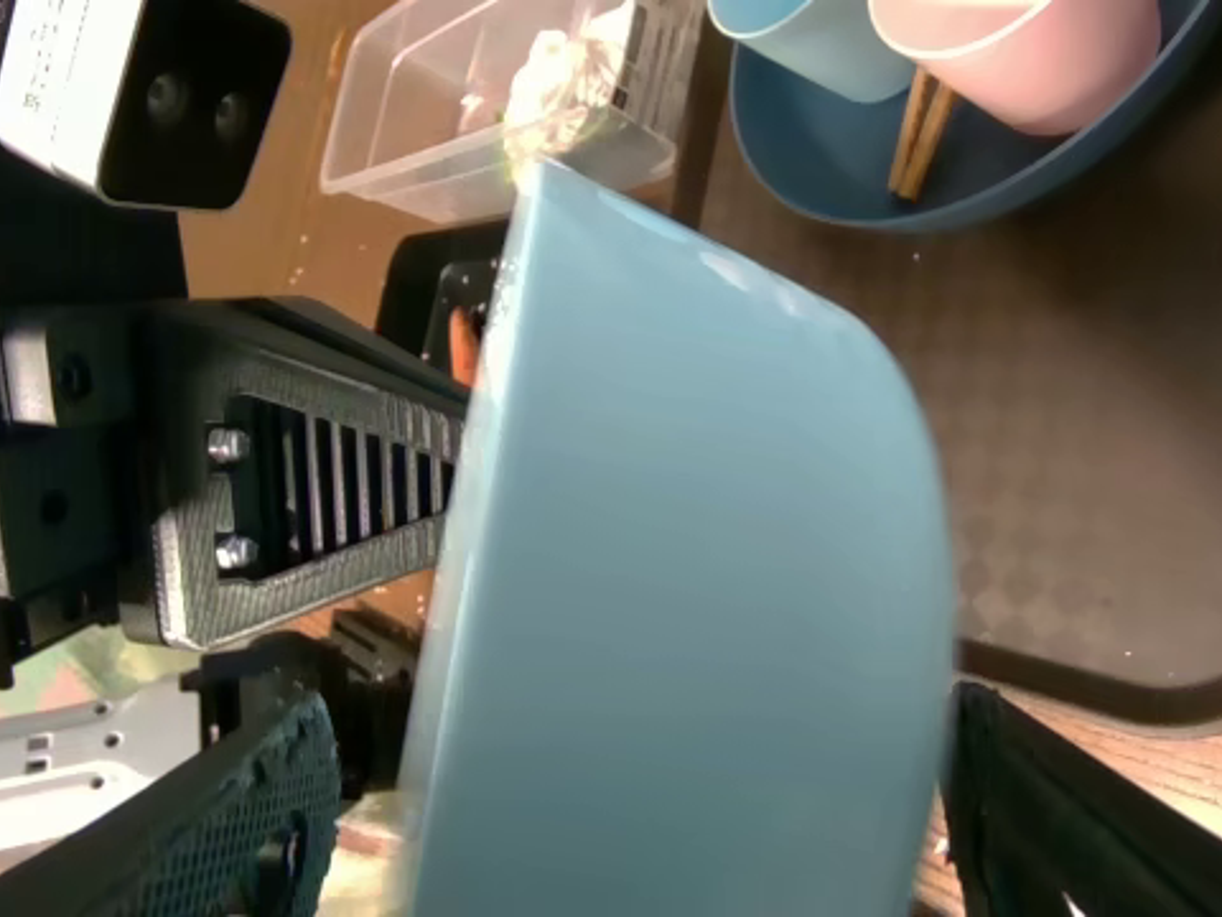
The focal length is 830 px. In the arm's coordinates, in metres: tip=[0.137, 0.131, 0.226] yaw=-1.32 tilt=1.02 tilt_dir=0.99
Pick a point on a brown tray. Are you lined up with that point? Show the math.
Brown tray: at (1139, 357)
Where the gripper would land, going straight down: (1191, 707)
Error right in the image ≈ -0.002 m
Error up in the image ≈ 0.113 m
Image right, in the arm's axes = (cos(yaw), sin(yaw)) = (cos(-1.32), sin(-1.32)) = (0.248, -0.969)
Image up, in the arm's axes = (-sin(yaw), cos(yaw)) = (0.969, 0.248)
Move = error right × image right + error up × image up = -0.002 × (0.248, -0.969) + 0.113 × (0.969, 0.248) = (0.109, 0.030) m
New position = tip + move = (0.137, 0.131) + (0.109, 0.030) = (0.246, 0.161) m
Length of the move = √(0.109² + 0.030²) = 0.113 m
Lined up (within 0.02 m)? 0.113 ≥ 0.02, so no
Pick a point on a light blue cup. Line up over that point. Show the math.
Light blue cup: at (838, 49)
Where the gripper would land, going straight down: (1191, 707)
Error right in the image ≈ -0.073 m
Error up in the image ≈ 0.249 m
Image right, in the arm's axes = (cos(yaw), sin(yaw)) = (cos(-1.32), sin(-1.32)) = (0.248, -0.969)
Image up, in the arm's axes = (-sin(yaw), cos(yaw)) = (0.969, 0.248)
Move = error right × image right + error up × image up = -0.073 × (0.248, -0.969) + 0.249 × (0.969, 0.248) = (0.223, 0.132) m
New position = tip + move = (0.137, 0.131) + (0.223, 0.132) = (0.360, 0.263) m
Length of the move = √(0.223² + 0.132²) = 0.259 m
Already lined up (within 0.02 m)? 0.259 ≥ 0.02, so no
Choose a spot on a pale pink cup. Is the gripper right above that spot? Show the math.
Pale pink cup: at (1042, 59)
Where the gripper would land, going straight down: (1191, 707)
Error right in the image ≈ 0.001 m
Error up in the image ≈ 0.195 m
Image right, in the arm's axes = (cos(yaw), sin(yaw)) = (cos(-1.32), sin(-1.32)) = (0.248, -0.969)
Image up, in the arm's axes = (-sin(yaw), cos(yaw)) = (0.969, 0.248)
Move = error right × image right + error up × image up = 0.001 × (0.248, -0.969) + 0.195 × (0.969, 0.248) = (0.189, 0.047) m
New position = tip + move = (0.137, 0.131) + (0.189, 0.047) = (0.326, 0.178) m
Length of the move = √(0.189² + 0.047²) = 0.195 m
Lined up (within 0.02 m)? 0.195 ≥ 0.02, so no
